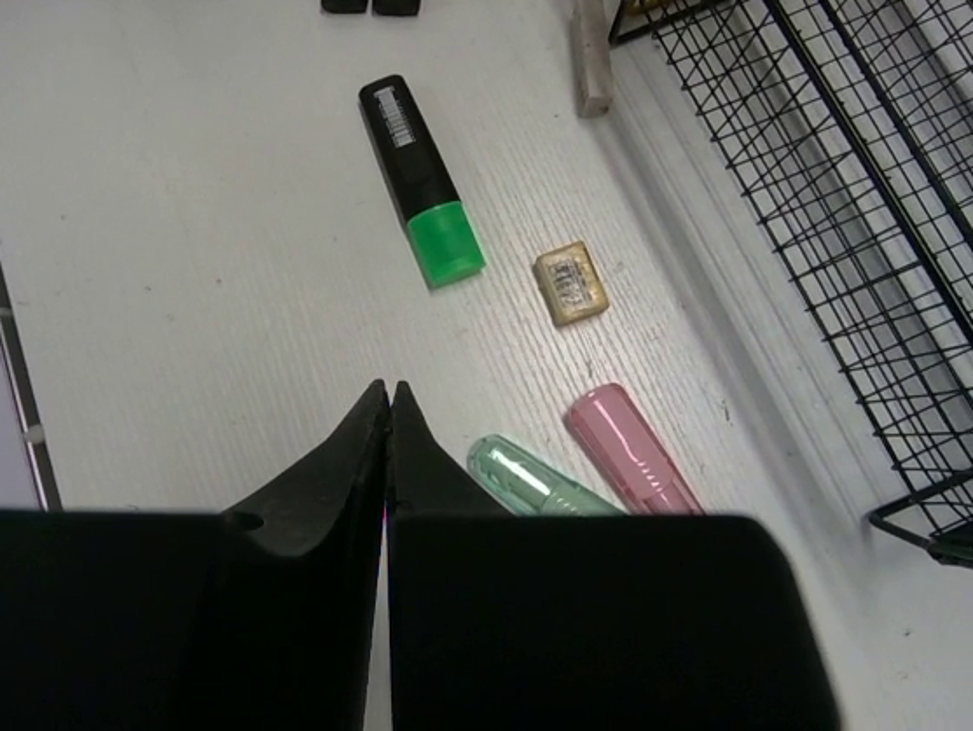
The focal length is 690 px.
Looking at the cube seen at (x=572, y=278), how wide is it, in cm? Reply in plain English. The span of the cube seen at (x=572, y=278) from edge to edge is 2.5 centimeters.
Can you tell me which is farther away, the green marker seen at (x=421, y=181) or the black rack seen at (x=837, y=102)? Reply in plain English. Of the green marker seen at (x=421, y=181) and the black rack seen at (x=837, y=102), the camera is farther from the green marker.
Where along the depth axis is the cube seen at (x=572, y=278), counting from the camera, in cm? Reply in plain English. Relative to the camera, the cube seen at (x=572, y=278) sits at a depth of 30.0 centimeters.
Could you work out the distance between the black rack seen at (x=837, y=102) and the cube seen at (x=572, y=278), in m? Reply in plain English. Straight-line distance, the black rack seen at (x=837, y=102) to the cube seen at (x=572, y=278): 0.124 meters.
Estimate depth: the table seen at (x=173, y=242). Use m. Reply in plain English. Along the camera's viewing axis, the table seen at (x=173, y=242) is 0.333 meters out.
